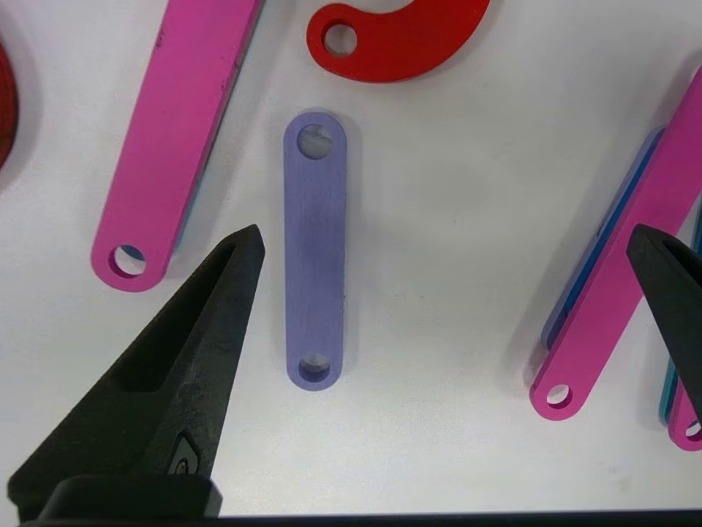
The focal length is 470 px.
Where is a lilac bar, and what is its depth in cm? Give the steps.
Location: (314, 248)
Edge pixels: (315, 111), (317, 390)
Size in the image = √((317 − 315)² + (390 − 111)²) = 279 px
Real size ≈ 8.7 cm
Distance from the camera = focal length × real size ÷ size in the image = 470 × 8.7 ÷ 279 = 14.7 cm
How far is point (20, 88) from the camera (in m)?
0.128
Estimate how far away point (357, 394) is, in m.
0.165
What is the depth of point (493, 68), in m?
0.145
